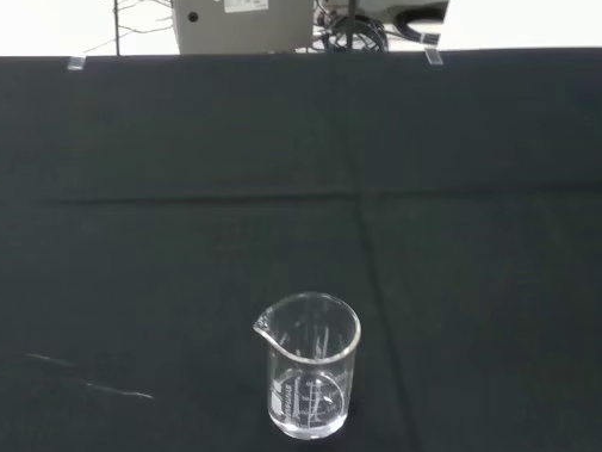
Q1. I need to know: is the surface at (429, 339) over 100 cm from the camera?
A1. No

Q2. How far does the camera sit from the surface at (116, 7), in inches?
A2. About 102.7 in

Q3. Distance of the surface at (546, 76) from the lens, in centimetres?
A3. About 102.5 cm

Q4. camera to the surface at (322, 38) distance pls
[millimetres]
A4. About 2638 mm

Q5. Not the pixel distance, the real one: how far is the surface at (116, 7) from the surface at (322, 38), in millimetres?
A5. About 738 mm

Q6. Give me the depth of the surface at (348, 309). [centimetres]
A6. About 53.2 cm

